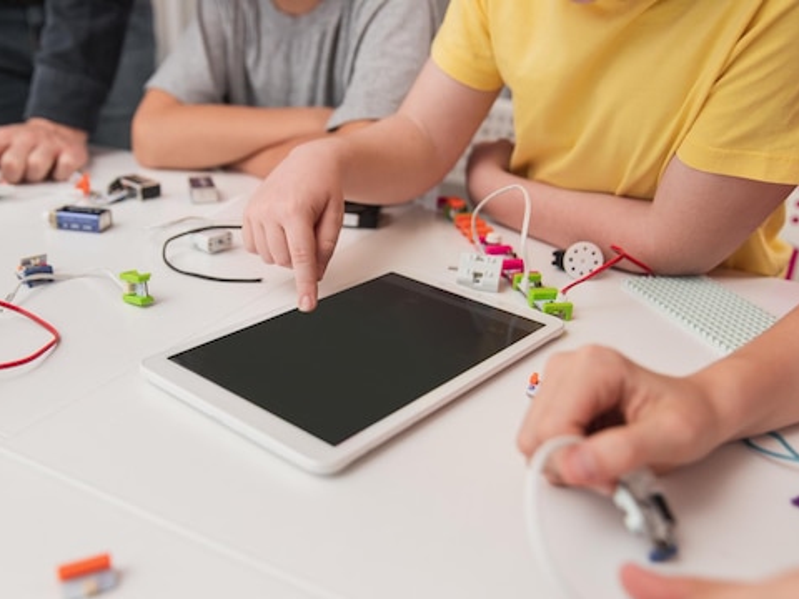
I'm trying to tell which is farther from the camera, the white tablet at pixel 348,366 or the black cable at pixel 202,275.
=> black cable
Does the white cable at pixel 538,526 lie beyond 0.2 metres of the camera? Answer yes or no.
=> Yes.
